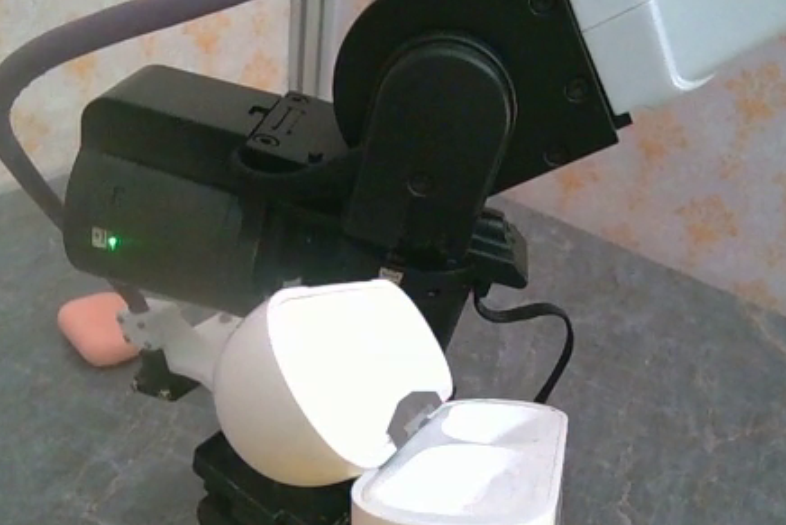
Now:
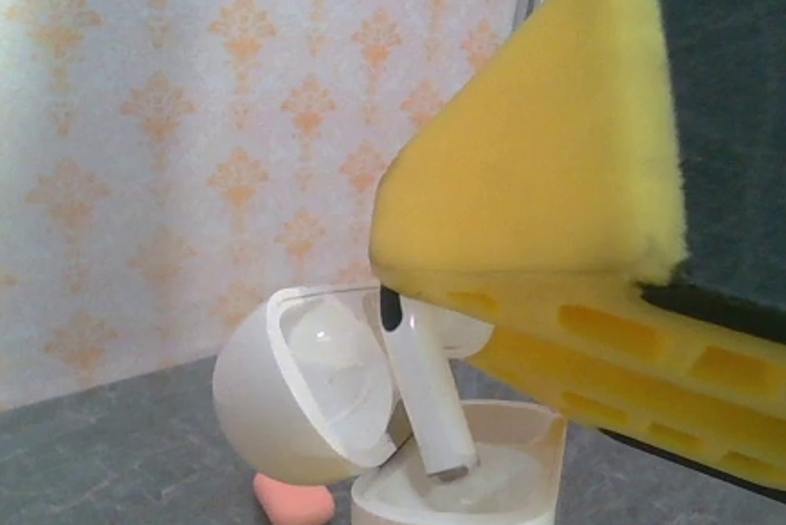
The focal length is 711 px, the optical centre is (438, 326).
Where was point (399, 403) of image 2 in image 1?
moved
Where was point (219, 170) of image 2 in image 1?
out of view
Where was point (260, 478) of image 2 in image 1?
[65, 314]
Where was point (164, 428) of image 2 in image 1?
out of view
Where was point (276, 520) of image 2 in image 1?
[87, 353]
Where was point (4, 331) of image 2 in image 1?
out of view
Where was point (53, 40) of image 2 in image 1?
out of view
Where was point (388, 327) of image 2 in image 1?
moved
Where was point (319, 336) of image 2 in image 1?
moved
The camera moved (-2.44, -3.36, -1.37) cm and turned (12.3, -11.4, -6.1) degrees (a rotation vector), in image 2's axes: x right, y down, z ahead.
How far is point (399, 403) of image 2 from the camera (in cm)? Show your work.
In image 1: it moved, so can't triangulate
Depth by eye: about 8.4 cm
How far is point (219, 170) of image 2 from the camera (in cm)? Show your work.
In image 1: out of view, so can't triangulate
Depth by eye: about 60.8 cm
